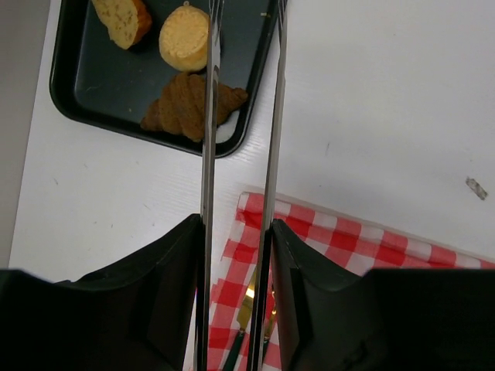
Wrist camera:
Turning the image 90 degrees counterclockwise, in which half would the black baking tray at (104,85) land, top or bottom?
Bottom
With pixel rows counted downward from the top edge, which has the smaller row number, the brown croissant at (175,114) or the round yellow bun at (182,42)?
The round yellow bun
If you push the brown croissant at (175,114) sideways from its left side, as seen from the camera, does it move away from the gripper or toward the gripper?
Toward the gripper
